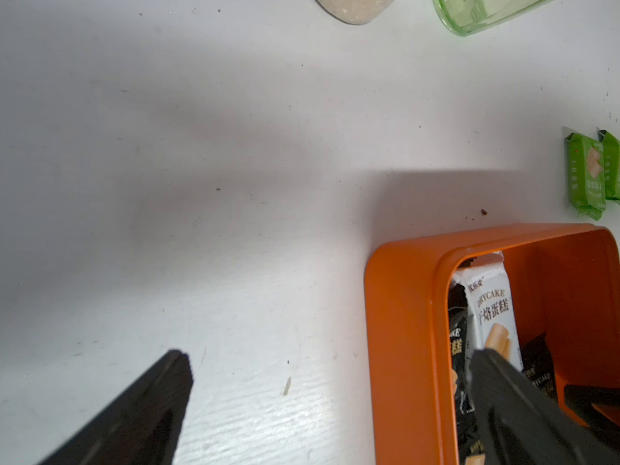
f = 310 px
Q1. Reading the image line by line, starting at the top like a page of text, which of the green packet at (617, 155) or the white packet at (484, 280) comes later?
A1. the white packet

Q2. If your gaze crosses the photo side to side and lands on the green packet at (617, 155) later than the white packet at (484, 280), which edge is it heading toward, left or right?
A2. right

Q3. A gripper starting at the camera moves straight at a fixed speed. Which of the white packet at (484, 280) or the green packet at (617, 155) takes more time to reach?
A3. the green packet

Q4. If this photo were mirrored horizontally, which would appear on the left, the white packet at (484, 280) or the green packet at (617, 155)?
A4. the green packet

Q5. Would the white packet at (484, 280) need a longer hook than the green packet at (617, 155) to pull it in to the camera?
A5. no

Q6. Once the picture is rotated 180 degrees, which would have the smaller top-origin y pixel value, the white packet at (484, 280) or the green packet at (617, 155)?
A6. the white packet

